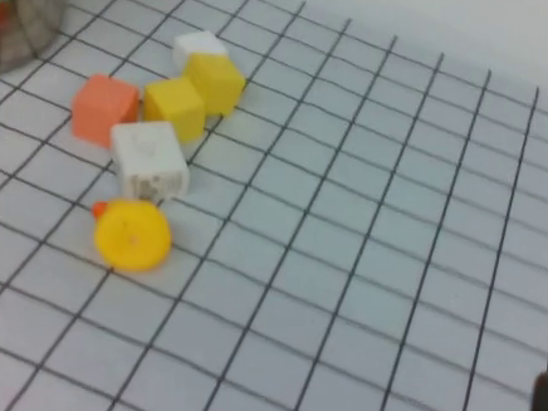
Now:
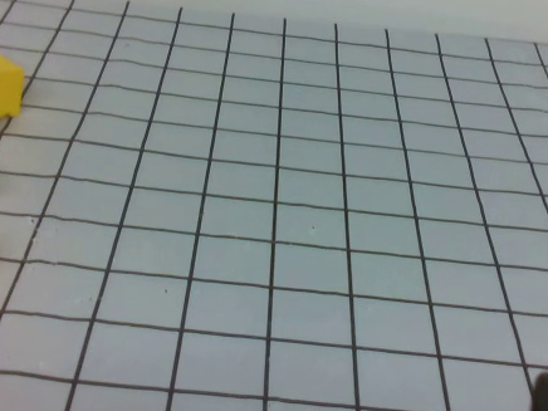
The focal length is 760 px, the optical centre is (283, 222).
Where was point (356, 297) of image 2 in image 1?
[474, 377]
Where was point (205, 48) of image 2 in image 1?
[405, 84]
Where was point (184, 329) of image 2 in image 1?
[317, 363]
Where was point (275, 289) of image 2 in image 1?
[404, 348]
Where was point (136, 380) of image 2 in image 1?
[268, 394]
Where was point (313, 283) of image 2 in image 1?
[439, 352]
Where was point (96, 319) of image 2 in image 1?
[249, 329]
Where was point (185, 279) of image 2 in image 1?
[329, 313]
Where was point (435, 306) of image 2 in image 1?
hidden
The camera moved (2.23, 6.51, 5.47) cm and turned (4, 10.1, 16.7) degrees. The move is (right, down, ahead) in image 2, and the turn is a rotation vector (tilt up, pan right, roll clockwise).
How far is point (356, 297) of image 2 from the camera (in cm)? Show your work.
In image 1: (474, 377)
Lens distortion: small
Corrected for the turn = (474, 377) rotated by (-4, -10.1, -16.7) degrees = (383, 385)
Parallax in y = 385 - 297 = 88 px
Pixels from centre = 385 - 222 = 163 px
Depth = (focal length * move down - pixels from centre * move ahead) / parallax = (760 * 6.51 - 163 * 5.47) / 88 = (4947.6 - 891.61) / 88 = 4055.99 / 88 = 46.1 cm
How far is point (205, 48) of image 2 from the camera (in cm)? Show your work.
In image 1: (405, 84)
Lens distortion: small
Corrected for the turn = (405, 84) rotated by (-4, -10.1, -16.7) degrees = (235, 129)
Parallax in y = 129 - 48 = 81 px
Pixels from centre = 129 - 222 = -93 px
Depth = (focal length * move down - pixels from centre * move ahead) / parallax = (760 * 6.51 - (-93) * 5.47) / 81 = (4947.6 - (-508.71)) / 81 = 5456.31 / 81 = 67.4 cm
